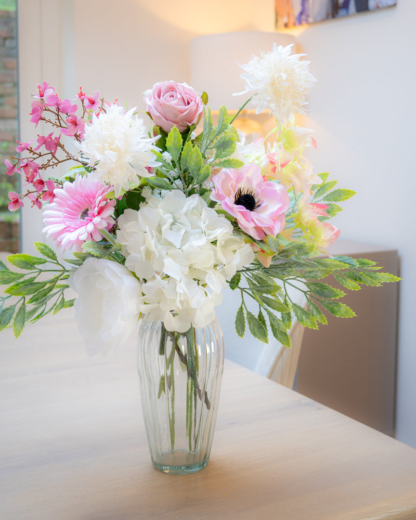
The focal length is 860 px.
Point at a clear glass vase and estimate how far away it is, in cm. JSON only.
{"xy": [179, 392], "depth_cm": 128.4}
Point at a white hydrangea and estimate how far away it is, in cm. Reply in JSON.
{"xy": [181, 257], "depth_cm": 114.6}
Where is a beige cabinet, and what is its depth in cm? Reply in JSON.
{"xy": [357, 348], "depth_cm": 303.5}
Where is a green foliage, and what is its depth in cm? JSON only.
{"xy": [304, 281], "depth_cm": 125.3}
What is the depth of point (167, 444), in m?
1.316
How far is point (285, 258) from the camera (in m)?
1.240
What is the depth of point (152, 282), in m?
1.154
